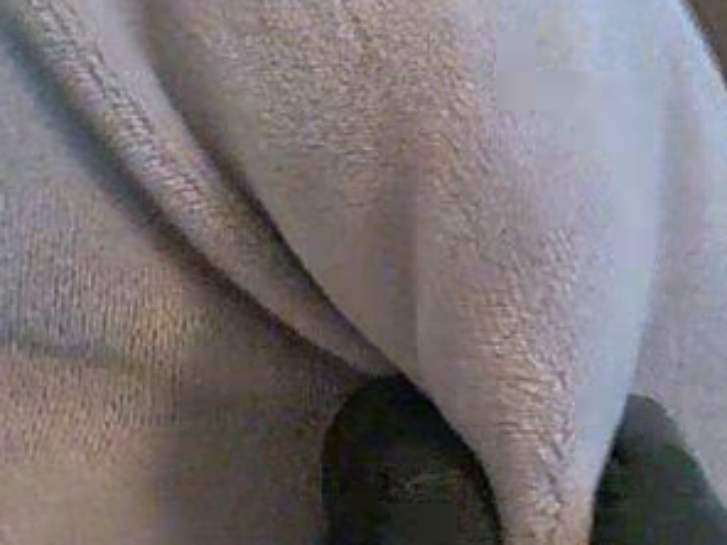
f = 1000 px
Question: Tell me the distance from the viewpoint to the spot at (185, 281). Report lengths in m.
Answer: About 0.095 metres.

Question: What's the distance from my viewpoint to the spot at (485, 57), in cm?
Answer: About 8.3 centimetres.

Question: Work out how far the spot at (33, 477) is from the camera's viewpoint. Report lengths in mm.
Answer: About 99 millimetres.

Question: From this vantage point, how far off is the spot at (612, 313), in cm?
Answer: About 7.9 centimetres.

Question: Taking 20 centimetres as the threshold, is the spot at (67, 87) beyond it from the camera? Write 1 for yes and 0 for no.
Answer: 0

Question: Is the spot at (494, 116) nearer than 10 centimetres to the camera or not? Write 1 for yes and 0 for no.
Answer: 1

